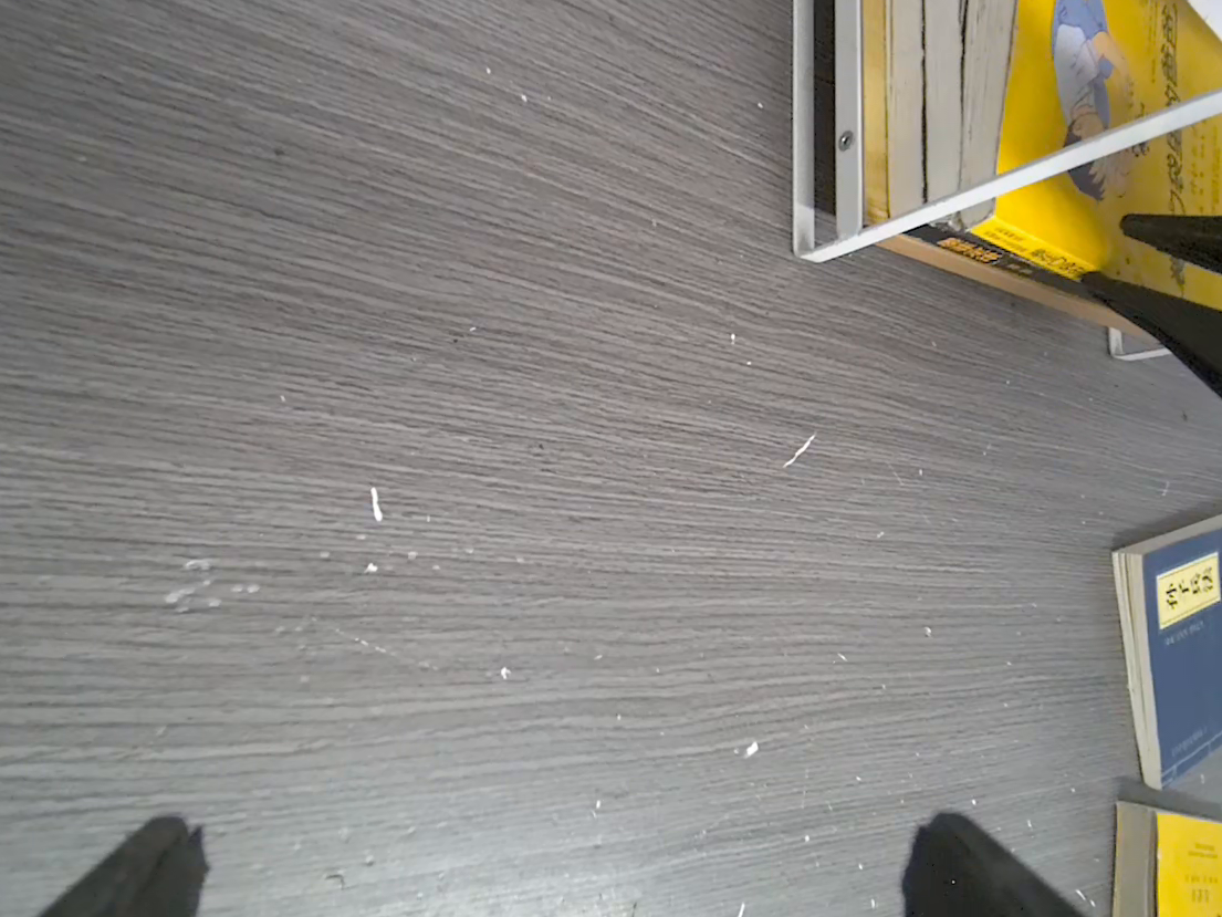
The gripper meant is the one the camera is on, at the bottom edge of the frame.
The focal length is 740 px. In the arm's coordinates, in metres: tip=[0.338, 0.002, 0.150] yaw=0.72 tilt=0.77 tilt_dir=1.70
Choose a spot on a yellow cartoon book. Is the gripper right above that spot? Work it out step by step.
Yellow cartoon book: at (1087, 41)
Spot straight below the gripper: (313, 698)
Gap right in the picture: about 0.279 m
Gap up in the picture: about 0.233 m
Picture right, in the arm's axes = (cos(yaw), sin(yaw)) = (cos(0.72), sin(0.72)) = (0.752, 0.659)
Picture up, in the arm's axes = (-sin(yaw), cos(yaw)) = (-0.659, 0.752)
Move = gap right * picture right + gap up * picture up = 0.279 * (0.752, 0.659) + 0.233 * (-0.659, 0.752) = (0.056, 0.359) m
Goal = tip + move = (0.338, 0.002) + (0.056, 0.359) = (0.394, 0.361) m
Distance to move = sqrt(0.056^2 + 0.359^2) = 0.363 m
Lined up (within 0.02 m)? 0.363 >= 0.02, so no
